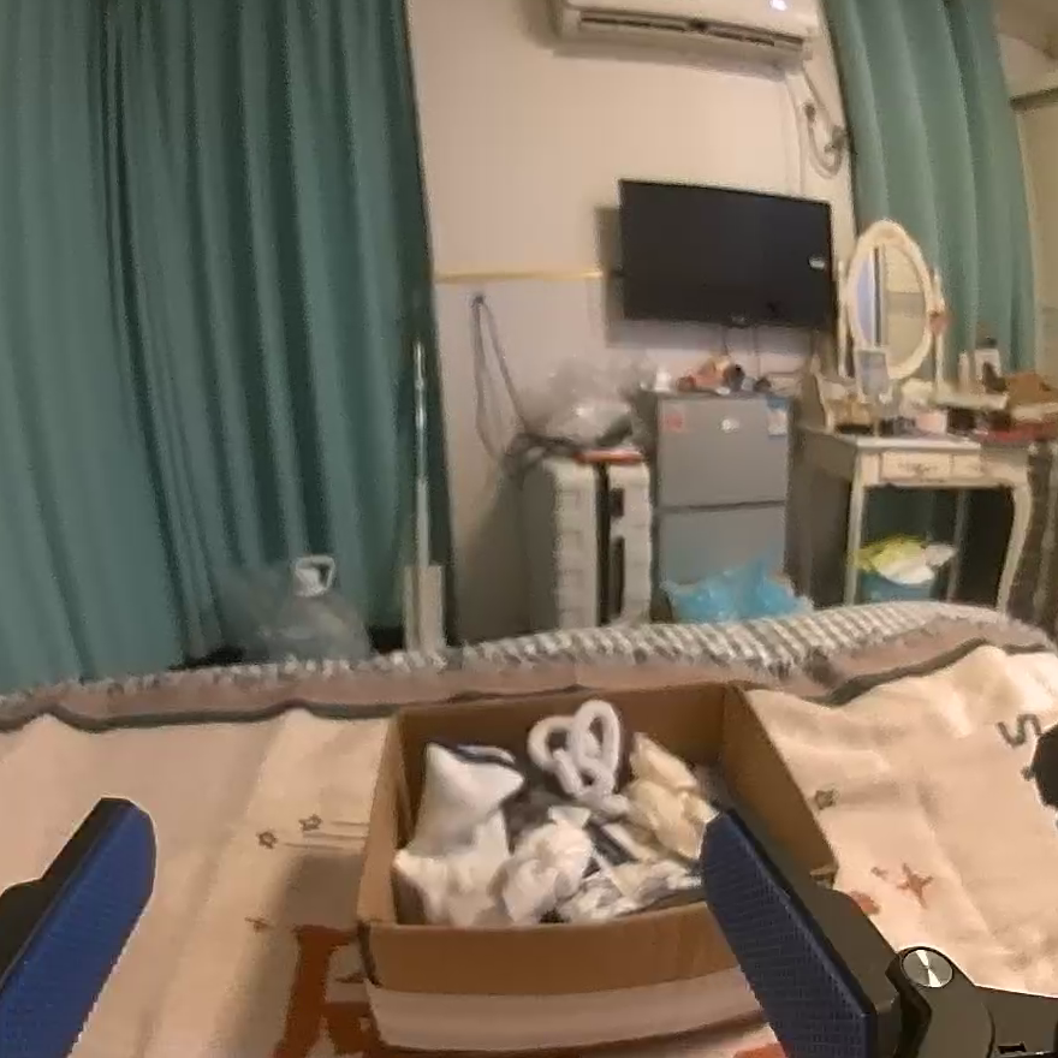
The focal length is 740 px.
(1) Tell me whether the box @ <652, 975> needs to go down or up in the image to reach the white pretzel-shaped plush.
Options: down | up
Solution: up
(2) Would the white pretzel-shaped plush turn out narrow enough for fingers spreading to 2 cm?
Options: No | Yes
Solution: No
